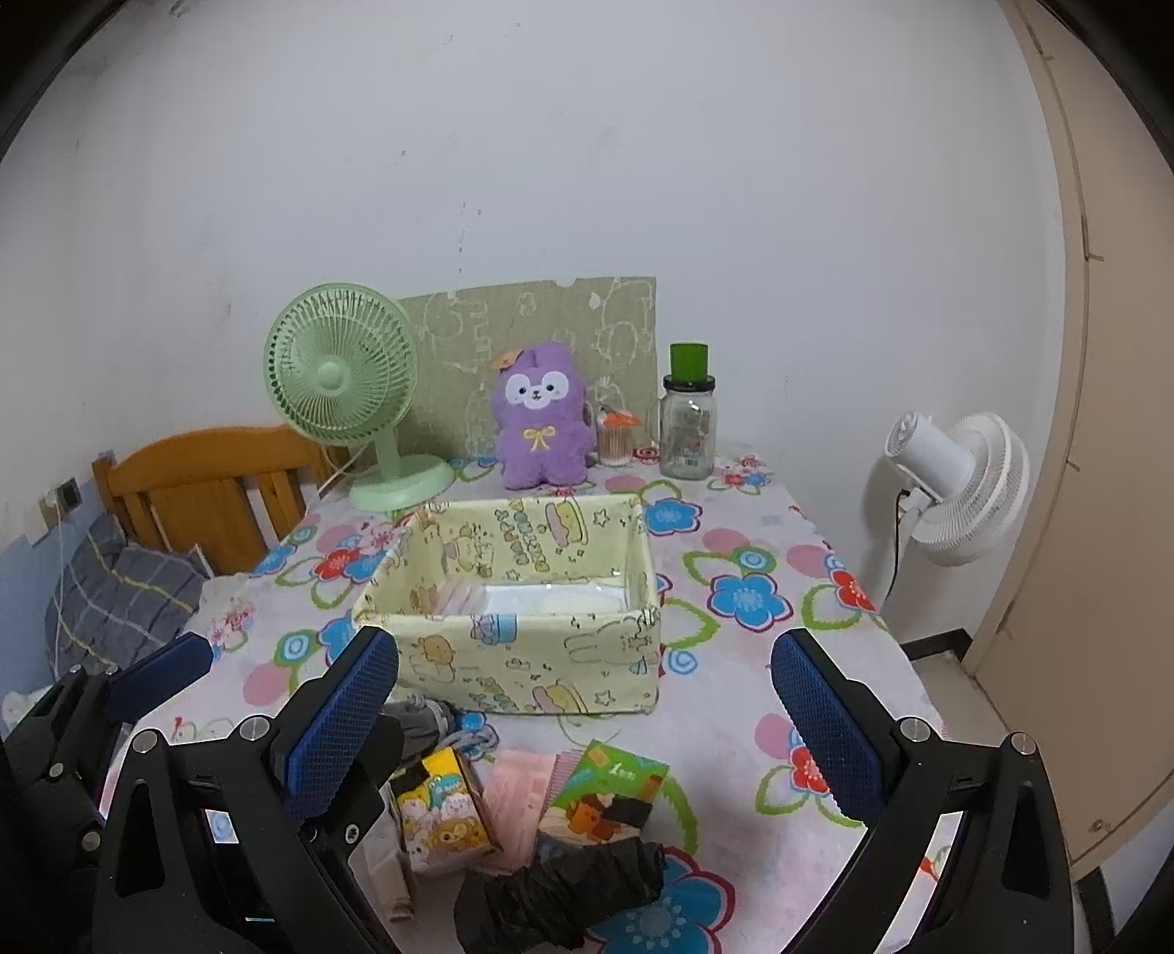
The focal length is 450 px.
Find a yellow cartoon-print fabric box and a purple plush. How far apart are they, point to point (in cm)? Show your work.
Yellow cartoon-print fabric box: at (514, 661), depth ~ 26.6 cm
Purple plush: at (540, 419), depth ~ 61.4 cm
Offset across the image ~ 21.3 cm
Depth offset = 61.4 - 26.6 = 34.8 cm
Straight-line distance = sqrt(offset across the image**2 + depth offset**2) = sqrt(21.3**2 + 34.8**2) = 40.8 cm
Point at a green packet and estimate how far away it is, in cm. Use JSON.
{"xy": [610, 786], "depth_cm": 22.3}
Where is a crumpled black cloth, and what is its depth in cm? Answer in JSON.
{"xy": [566, 889], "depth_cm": 15.7}
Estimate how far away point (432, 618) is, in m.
0.25
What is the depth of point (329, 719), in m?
0.07
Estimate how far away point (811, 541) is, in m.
0.47
